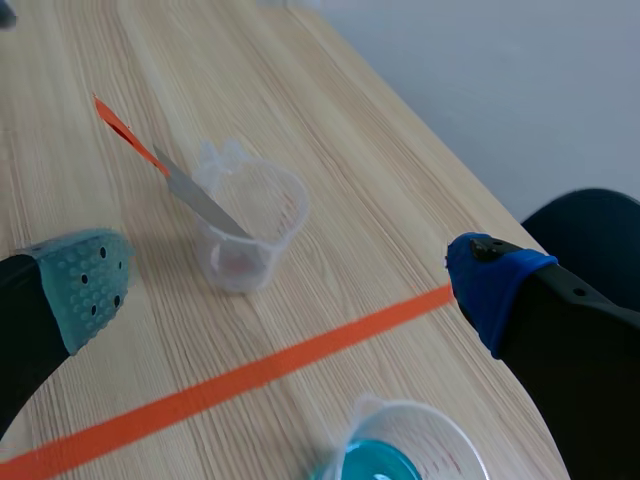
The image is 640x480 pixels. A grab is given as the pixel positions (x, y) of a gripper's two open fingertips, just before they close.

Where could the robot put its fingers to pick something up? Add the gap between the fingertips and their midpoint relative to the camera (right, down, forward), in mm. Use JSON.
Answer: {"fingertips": [[115, 149], [146, 139]], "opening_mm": 34, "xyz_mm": [-206, -99, 411]}

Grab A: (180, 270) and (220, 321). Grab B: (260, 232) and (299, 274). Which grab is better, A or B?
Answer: B

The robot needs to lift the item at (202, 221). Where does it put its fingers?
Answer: [[260, 224], [317, 259]]

